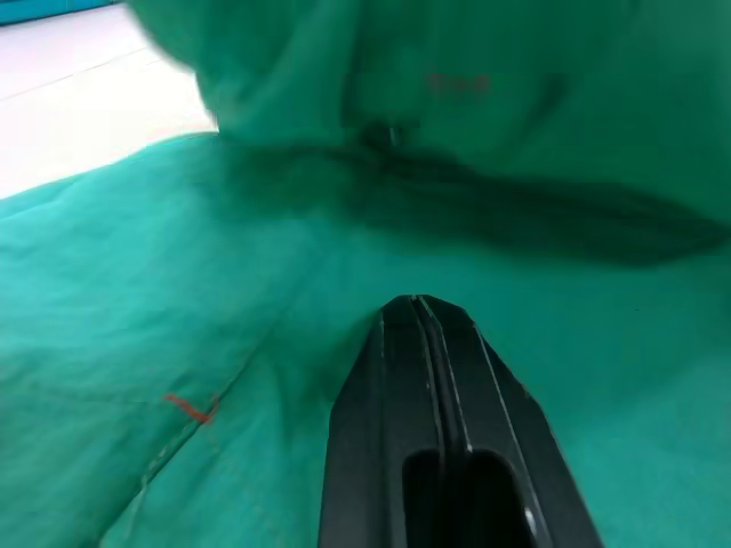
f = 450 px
<question>Camera distance of the point at <35, 402>?
[1] 7cm [2] 3cm</question>
<answer>1</answer>
<question>Order the point at <473, 449> and the point at <235, 405> by distance to the camera: which is closest?
[1] the point at <473, 449> [2] the point at <235, 405></question>
<answer>1</answer>
<question>I'm wondering how far the point at <320, 339> is from the point at <35, 402>.
[1] 5cm [2] 3cm</question>
<answer>1</answer>
<question>checking depth order, the point at <98, 466> or the point at <320, 339> nearer the camera?
[1] the point at <98, 466> [2] the point at <320, 339></question>
<answer>1</answer>
<question>How far off is the point at <329, 357> from whoever took this picture?
[1] 9cm [2] 18cm</question>
<answer>1</answer>
